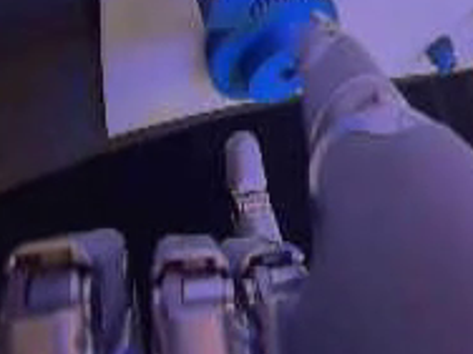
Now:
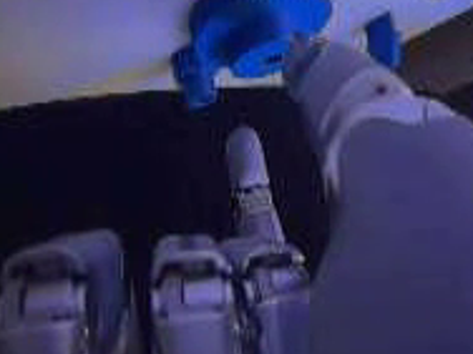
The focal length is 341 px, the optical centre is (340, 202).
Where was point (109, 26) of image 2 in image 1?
[420, 22]
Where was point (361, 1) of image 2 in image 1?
out of view
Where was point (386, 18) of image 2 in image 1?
out of view
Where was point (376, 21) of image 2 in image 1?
out of view
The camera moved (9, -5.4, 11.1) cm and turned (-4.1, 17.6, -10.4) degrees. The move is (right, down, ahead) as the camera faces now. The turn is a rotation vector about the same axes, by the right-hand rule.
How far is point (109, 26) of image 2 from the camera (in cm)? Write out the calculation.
Same point in image 1: (420, 22)
Lens distortion: too large to triangulate
Depth by eye ≈ 10.1 cm
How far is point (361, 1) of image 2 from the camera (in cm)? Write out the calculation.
Same point in image 1: out of view, so can't triangulate
Depth by eye ≈ 16.3 cm
